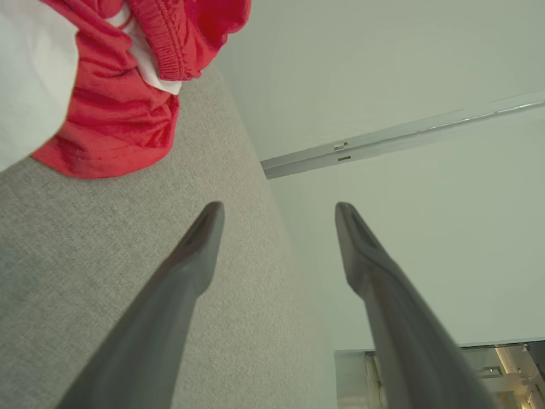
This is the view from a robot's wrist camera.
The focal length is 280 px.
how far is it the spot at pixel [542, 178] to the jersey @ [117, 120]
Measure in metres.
0.985 m

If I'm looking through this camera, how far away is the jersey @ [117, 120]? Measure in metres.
0.158 m

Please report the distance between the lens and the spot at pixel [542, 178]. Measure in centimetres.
71.6 cm

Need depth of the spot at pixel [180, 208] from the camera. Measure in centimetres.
22.4 cm

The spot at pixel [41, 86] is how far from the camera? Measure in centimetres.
9.7 cm

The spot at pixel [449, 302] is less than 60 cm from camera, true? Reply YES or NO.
NO

